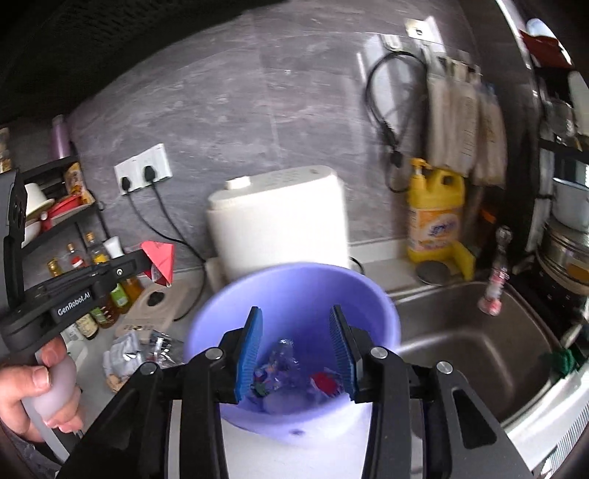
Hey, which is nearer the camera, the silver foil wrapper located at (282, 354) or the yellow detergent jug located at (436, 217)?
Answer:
The silver foil wrapper
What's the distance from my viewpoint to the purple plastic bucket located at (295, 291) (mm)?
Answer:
281 mm
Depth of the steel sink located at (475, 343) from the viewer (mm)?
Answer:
387 mm
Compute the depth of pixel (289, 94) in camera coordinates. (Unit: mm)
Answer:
382 mm
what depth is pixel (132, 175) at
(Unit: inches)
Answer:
17.3 in
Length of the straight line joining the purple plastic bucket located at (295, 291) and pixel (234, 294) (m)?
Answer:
0.076 m
